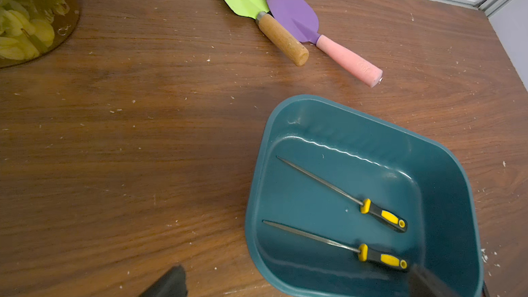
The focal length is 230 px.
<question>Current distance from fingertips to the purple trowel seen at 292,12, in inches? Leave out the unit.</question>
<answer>13.3</answer>
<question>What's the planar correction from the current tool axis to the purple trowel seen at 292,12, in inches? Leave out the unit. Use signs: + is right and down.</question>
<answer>(-0.1, -3.8)</answer>
